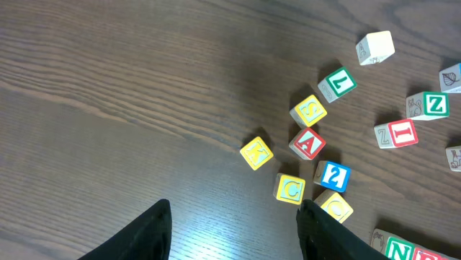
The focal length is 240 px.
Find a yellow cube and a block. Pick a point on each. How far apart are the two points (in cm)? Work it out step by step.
Yellow cube: at (290, 184), depth ≈ 27.5 cm
Block: at (375, 49), depth ≈ 29.0 cm
Difference across the image ≈ 19.8 cm
Depth difference = 29.0 - 27.5 = 1.5 cm
Straight-line distance = √(difference across the image² + depth difference²) = √(19.8² + 1.5²) = 19.9 cm
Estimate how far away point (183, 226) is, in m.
0.30
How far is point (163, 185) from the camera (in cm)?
30.9
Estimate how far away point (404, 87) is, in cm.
31.4
